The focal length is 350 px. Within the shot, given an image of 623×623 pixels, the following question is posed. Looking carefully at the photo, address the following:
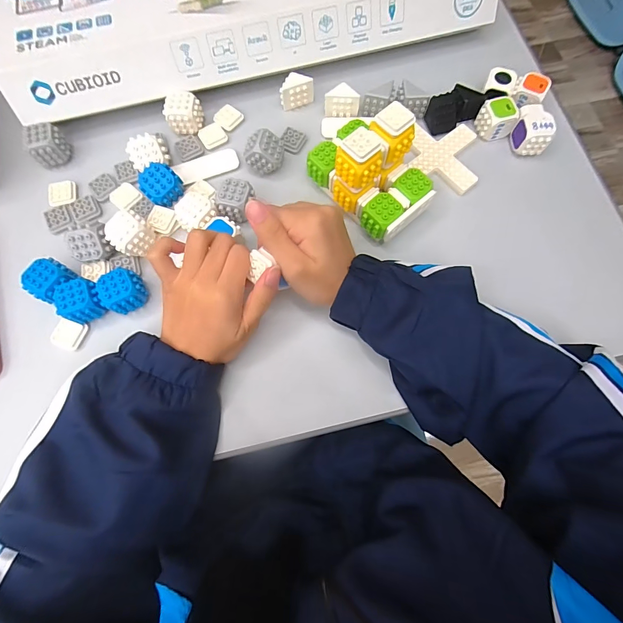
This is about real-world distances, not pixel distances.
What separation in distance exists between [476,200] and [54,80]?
458 millimetres

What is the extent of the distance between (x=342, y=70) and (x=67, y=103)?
310 mm

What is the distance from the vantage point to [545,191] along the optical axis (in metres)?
0.377

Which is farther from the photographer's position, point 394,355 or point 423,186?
point 423,186

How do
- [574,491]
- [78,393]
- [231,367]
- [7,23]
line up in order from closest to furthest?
[574,491]
[78,393]
[231,367]
[7,23]

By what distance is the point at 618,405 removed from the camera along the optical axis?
9.40 inches

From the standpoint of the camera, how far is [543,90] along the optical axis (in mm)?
377

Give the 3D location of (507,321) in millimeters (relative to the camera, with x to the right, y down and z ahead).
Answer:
(164, 8, 292)

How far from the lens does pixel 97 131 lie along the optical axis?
0.411 m

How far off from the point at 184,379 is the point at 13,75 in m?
0.359

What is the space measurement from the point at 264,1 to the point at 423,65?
0.202 m

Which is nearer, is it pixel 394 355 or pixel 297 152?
pixel 394 355

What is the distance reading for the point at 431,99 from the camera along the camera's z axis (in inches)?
15.08

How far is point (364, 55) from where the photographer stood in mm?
415

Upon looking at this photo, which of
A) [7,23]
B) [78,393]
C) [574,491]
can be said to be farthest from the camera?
[7,23]

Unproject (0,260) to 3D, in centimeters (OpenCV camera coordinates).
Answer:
(-32.3, -5.3, 36.2)

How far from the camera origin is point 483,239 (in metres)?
0.364

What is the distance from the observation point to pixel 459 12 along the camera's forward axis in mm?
399

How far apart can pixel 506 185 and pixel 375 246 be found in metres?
0.164

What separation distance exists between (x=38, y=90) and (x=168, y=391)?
1.135 ft

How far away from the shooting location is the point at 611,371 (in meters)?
0.257

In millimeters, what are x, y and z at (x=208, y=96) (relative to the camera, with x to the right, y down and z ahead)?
(-121, -250, 407)

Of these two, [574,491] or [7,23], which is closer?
[574,491]
